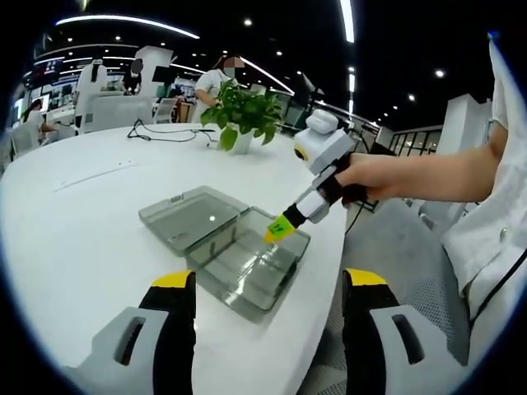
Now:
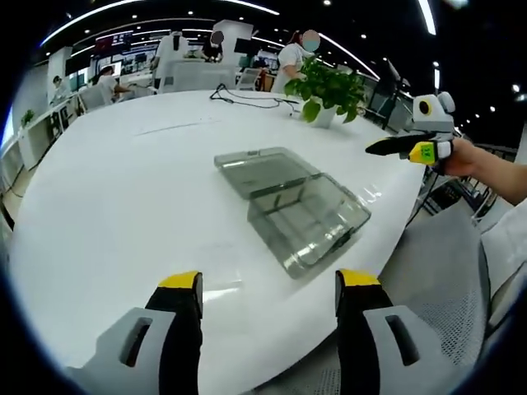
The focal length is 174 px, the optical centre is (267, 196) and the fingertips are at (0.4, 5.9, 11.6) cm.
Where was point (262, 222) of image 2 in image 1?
[204, 276]
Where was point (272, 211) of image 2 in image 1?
[209, 260]
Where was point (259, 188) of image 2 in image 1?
[193, 240]
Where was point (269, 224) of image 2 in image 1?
[211, 275]
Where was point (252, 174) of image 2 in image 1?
[181, 225]
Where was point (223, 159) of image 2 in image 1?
[147, 212]
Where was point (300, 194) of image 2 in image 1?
[233, 234]
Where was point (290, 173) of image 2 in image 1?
[219, 215]
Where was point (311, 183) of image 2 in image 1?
[242, 220]
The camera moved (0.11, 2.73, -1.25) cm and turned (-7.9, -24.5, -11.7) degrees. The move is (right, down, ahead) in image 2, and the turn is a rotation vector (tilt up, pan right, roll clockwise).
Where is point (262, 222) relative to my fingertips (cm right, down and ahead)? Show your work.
In image 1: (204, 276)
Lens distortion: too large to triangulate
Estimated depth ≈ 20.6 cm
Right of the camera = (x − centre x) × depth ÷ focal length = (262 − 267) × 20.6 ÷ 174 = -0.6 cm
Down from the camera = (y − centre y) × depth ÷ focal length = (222 − 196) × 20.6 ÷ 174 = 3.1 cm
From the fingertips = (right, down, depth) − fingertips = (-0.6, 3.1, 20.6) − (0.4, 5.9, 11.6) = (-1.0, -2.8, 9.0) cm
Between the fingers? no
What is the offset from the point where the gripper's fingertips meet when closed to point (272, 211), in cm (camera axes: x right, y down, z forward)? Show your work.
In image 1: (209, 260)
Lens distortion: too large to triangulate
Estimated depth ≈ 26.4 cm
Right of the camera = (x − centre x) × depth ÷ focal length = (272 − 267) × 26.4 ÷ 174 = 0.8 cm
Down from the camera = (y − centre y) × depth ÷ focal length = (211 − 196) × 26.4 ÷ 174 = 2.3 cm
From the fingertips = (right, down, depth) − fingertips = (0.8, 2.3, 26.4) − (0.4, 5.9, 11.6) = (0.4, -3.6, 14.8) cm
Between the fingers? no
